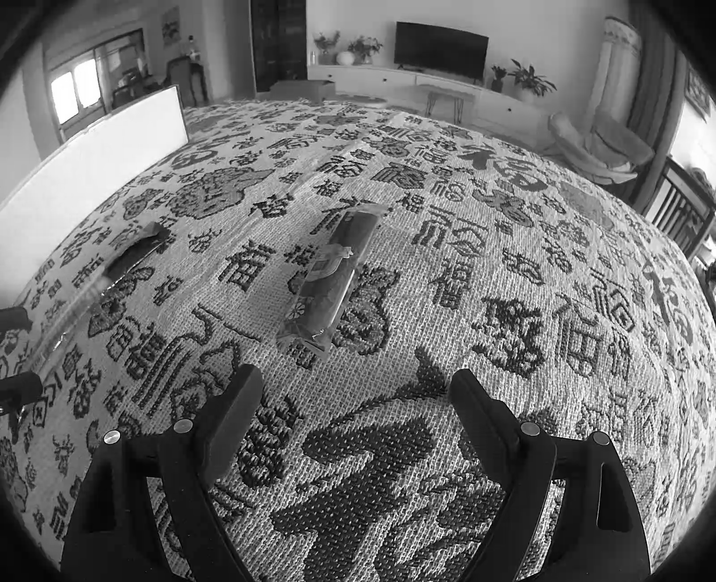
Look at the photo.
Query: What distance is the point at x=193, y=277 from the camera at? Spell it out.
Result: fifteen centimetres
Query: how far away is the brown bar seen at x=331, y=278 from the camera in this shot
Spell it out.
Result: thirteen centimetres
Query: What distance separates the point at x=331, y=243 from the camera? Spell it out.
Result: fifteen centimetres
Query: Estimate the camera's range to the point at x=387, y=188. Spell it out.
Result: twenty-one centimetres
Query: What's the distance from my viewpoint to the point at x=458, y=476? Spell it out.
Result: nine centimetres
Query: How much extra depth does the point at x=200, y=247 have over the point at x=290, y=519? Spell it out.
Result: nine centimetres
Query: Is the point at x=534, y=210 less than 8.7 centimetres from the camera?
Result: no
